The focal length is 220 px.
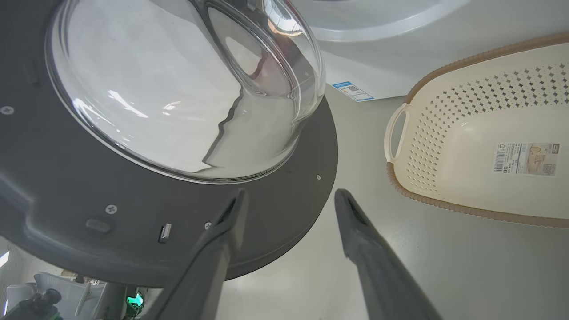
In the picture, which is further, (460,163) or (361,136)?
(361,136)

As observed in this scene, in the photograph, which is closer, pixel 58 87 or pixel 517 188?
pixel 58 87

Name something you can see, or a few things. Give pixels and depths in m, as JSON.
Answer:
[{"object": "blue sticker", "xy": [352, 91], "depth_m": 0.585}]

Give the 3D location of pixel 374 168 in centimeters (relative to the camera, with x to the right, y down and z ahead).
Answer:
(24.9, 2.1, 59.2)

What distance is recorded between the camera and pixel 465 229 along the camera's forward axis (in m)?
0.381

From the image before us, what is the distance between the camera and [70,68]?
169mm

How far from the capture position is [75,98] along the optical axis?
0.565 feet

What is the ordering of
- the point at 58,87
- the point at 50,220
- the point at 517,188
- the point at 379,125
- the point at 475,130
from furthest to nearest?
the point at 379,125 > the point at 475,130 > the point at 517,188 > the point at 58,87 > the point at 50,220

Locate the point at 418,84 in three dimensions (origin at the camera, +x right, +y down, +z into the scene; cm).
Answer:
(24.2, -13.7, 38.2)

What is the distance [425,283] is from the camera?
0.403m

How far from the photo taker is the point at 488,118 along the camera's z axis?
1.254 ft

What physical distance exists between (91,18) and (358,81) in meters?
0.494

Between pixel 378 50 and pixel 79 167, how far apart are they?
44.8 centimetres

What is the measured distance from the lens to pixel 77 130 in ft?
0.562

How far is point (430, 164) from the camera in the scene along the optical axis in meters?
0.422

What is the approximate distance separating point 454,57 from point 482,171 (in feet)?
0.689

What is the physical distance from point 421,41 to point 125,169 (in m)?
0.426

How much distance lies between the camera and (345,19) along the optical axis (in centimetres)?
35.7
